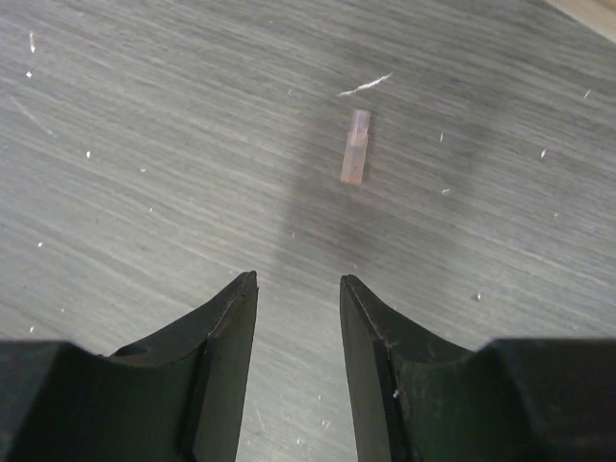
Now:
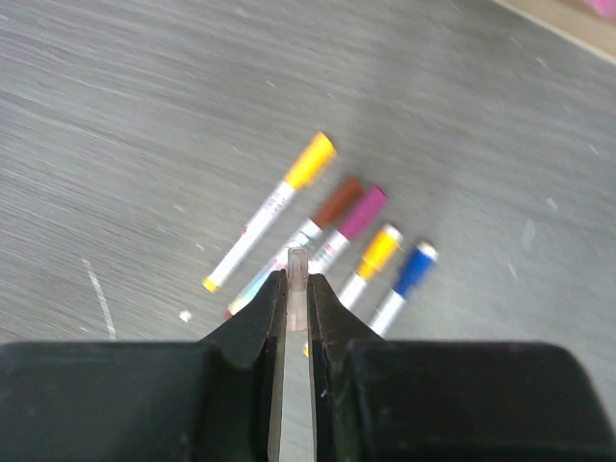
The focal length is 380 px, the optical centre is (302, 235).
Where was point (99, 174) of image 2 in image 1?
hidden
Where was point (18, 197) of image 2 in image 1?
hidden
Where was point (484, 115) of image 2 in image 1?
out of view
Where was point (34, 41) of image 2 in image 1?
[131, 191]
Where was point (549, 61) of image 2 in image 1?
out of view
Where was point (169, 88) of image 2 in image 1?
[322, 277]
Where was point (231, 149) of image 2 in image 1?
hidden
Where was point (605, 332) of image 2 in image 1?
out of view
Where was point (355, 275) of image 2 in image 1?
out of view
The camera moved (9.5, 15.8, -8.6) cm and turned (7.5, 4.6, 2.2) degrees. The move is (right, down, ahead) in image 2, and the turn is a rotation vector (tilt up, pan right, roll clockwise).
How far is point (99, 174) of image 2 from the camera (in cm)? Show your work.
Same point in image 1: hidden, so can't triangulate
Depth ~ 29.8 cm
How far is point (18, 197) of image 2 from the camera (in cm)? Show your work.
Same point in image 1: hidden, so can't triangulate
Depth ~ 31.1 cm
